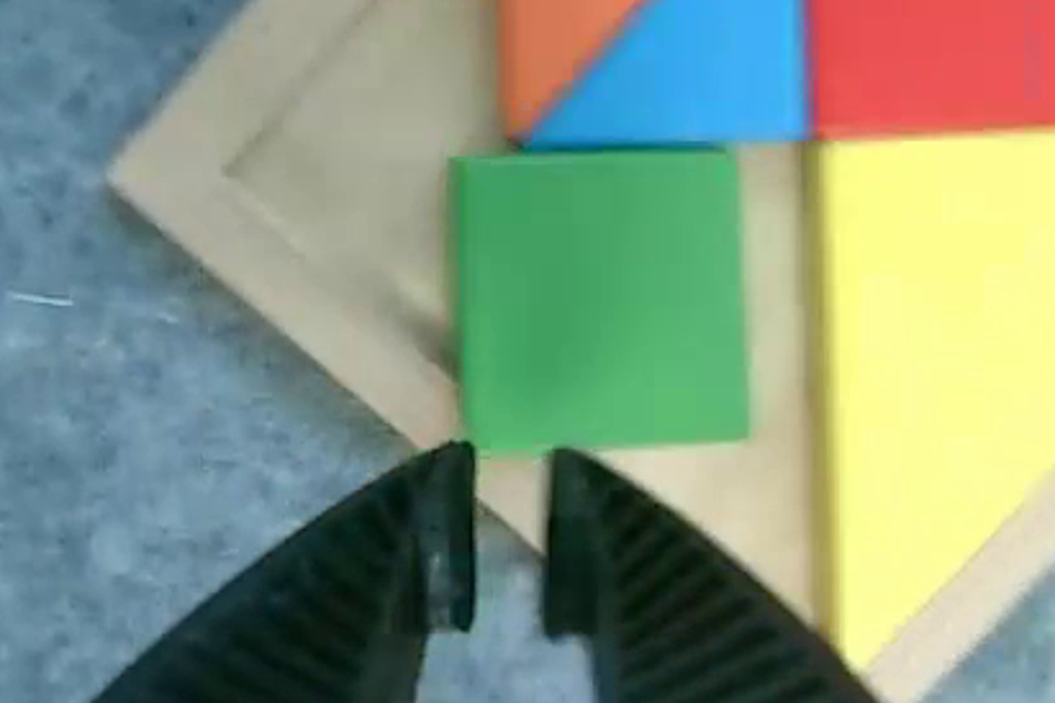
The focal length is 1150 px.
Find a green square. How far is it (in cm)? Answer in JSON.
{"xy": [599, 298], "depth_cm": 14.2}
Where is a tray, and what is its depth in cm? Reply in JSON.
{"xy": [180, 198], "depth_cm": 14.1}
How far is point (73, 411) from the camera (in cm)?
15.1
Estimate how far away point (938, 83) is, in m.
0.14
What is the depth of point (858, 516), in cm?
14.7
